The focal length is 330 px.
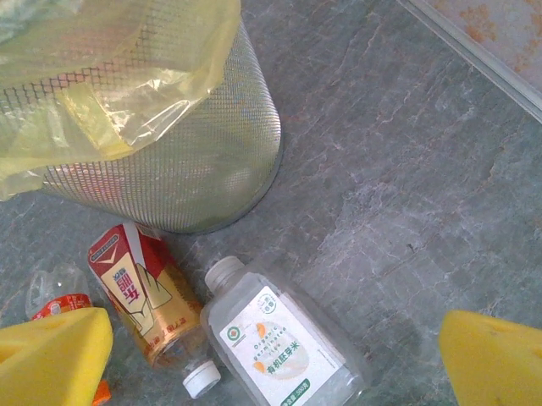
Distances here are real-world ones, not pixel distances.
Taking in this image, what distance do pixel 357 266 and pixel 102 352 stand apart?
26.6 centimetres

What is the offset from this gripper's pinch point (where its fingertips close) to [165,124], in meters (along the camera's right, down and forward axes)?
(-0.060, -0.076, 0.086)

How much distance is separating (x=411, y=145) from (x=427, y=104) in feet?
0.171

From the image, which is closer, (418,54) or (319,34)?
(418,54)

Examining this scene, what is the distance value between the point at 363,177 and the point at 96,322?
0.994 feet

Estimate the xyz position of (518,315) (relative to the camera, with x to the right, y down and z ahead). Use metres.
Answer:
(0.202, 0.096, 0.271)

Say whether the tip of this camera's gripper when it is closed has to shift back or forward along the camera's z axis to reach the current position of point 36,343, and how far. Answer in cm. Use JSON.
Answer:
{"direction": "back", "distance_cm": 2.5}

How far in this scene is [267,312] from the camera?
0.279m

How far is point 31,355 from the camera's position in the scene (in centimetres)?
6.5

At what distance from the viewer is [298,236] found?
1.142ft

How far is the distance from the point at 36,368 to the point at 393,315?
288 mm

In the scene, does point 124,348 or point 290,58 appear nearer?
point 124,348

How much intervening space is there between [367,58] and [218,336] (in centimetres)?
34.7

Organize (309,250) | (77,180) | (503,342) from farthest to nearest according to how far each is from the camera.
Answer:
(309,250) → (77,180) → (503,342)

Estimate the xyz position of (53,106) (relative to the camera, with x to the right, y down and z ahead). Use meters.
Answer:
(-0.098, -0.041, 0.145)

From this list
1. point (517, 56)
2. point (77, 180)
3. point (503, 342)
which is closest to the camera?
point (503, 342)

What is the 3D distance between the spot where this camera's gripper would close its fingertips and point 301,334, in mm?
188

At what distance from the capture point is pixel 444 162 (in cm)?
32.9

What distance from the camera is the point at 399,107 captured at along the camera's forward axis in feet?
1.189

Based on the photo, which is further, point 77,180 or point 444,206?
point 444,206

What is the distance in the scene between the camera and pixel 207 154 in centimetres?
24.8

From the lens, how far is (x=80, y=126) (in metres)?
0.156

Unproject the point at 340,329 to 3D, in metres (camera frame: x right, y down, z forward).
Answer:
(0.060, 0.117, 0.299)

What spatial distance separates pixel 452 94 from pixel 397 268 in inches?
7.73

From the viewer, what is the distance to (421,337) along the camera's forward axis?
286 mm

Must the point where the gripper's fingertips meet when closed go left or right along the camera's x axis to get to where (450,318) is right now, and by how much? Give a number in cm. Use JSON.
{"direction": "right", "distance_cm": 4.8}

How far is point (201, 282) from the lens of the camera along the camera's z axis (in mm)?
363
